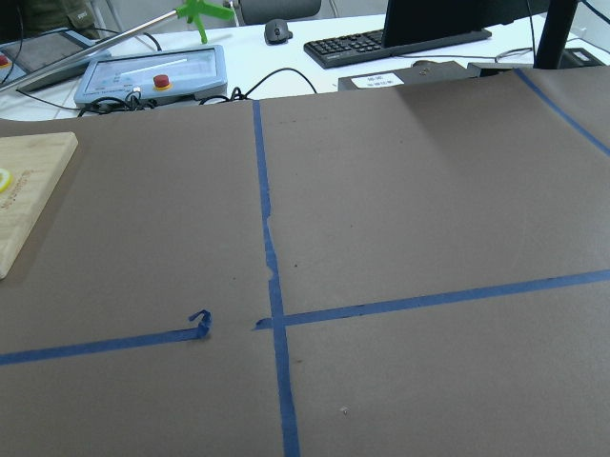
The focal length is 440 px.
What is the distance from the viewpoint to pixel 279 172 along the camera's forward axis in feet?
1.650

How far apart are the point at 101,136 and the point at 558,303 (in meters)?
0.552

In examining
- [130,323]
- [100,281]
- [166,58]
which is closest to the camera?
[130,323]

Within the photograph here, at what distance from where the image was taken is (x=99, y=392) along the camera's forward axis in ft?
1.007

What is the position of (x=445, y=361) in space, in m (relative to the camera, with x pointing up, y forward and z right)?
(-0.096, 0.316, 0.100)

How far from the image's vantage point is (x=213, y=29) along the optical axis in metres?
1.229

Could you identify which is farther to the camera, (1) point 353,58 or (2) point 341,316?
(1) point 353,58

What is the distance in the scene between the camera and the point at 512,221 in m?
0.427

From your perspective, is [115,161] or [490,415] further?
[115,161]

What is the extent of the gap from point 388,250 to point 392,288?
0.044 metres

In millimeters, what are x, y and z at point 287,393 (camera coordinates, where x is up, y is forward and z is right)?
(-114, 301, -13)

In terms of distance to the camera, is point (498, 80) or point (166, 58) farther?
point (166, 58)

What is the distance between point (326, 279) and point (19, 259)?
28.7cm

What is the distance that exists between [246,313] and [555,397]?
0.227 metres

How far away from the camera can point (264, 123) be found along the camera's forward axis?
1.939 ft

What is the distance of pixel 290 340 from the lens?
334mm

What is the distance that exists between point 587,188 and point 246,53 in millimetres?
838

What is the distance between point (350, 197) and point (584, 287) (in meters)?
0.224

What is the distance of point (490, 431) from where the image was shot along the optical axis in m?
0.277

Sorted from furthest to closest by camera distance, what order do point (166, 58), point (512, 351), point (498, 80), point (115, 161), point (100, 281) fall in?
point (166, 58) > point (498, 80) > point (115, 161) > point (100, 281) > point (512, 351)

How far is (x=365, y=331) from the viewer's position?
1.107 feet

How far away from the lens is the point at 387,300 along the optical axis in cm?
35.9

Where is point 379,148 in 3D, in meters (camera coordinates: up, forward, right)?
(0.096, 0.535, 0.090)
